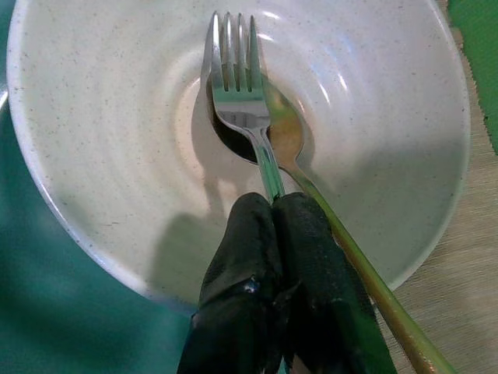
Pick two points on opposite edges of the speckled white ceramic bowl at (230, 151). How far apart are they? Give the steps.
Physical size ≈ 16.3 cm
Edges: (22, 151), (467, 151)
Size in pixels = 467 - 22 = 445 px
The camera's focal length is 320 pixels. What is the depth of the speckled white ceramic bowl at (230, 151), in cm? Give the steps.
Depth = focal length · physical size / size in pixels = 320 · 16.3 / 445 = 11.7 cm
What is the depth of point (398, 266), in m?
0.121
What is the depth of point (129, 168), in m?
0.122
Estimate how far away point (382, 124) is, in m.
0.157
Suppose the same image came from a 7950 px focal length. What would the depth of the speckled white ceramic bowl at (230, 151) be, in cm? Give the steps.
Depth = focal length · physical size / size in pixels = 7950 · 16.3 / 445 = 291.2 cm
